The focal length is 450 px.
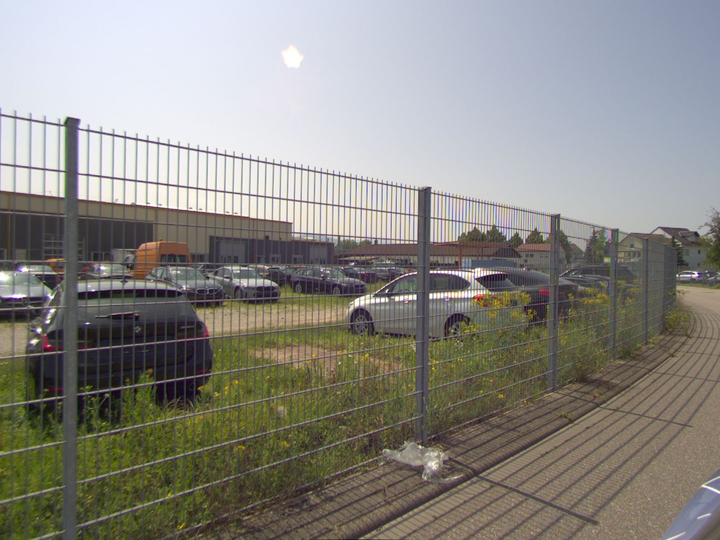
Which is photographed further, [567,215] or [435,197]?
[567,215]

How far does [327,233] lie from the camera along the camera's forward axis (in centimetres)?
292

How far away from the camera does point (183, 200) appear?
238 cm

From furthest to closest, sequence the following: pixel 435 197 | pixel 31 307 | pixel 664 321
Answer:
pixel 664 321 > pixel 435 197 > pixel 31 307

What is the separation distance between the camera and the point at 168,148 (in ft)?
7.52

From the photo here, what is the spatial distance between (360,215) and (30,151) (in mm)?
1906

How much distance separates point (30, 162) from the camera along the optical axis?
1.92 metres

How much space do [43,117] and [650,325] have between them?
1065 cm

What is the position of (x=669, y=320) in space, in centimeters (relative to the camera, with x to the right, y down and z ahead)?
(757, 119, 1097)

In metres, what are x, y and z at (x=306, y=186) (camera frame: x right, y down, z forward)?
(-0.34, -0.52, 2.87)

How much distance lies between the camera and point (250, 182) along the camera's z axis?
2.58m

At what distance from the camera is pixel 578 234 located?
5852 millimetres

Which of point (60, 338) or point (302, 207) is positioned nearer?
point (302, 207)

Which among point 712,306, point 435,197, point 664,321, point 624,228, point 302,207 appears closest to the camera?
point 302,207

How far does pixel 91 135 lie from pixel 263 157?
90 centimetres

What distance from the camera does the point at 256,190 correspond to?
8.60 ft

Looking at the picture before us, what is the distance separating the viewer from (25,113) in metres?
1.94

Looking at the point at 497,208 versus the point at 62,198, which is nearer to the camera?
the point at 497,208

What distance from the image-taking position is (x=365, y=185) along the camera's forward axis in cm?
322

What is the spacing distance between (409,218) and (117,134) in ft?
6.82

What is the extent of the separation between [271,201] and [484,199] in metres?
2.33

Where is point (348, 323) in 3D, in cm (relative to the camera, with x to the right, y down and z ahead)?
(-27, 128, 1103)

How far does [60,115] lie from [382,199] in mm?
1989
